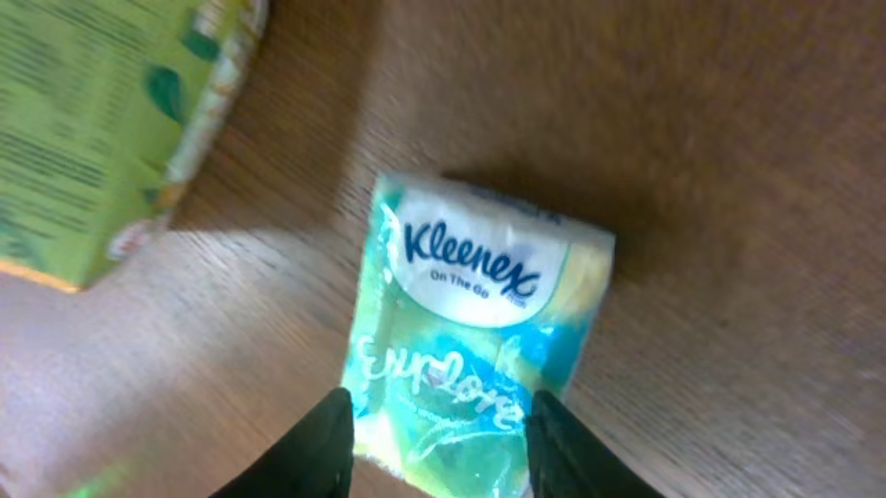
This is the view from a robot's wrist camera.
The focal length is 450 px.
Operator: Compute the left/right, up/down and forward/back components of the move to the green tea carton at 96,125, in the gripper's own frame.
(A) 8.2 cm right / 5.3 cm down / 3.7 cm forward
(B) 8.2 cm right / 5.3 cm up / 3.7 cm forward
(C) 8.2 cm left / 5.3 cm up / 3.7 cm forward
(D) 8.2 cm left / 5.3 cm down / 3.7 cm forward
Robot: C
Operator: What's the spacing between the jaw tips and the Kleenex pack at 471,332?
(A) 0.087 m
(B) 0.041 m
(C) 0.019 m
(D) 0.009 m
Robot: C
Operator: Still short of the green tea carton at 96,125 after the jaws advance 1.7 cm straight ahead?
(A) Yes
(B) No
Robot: A
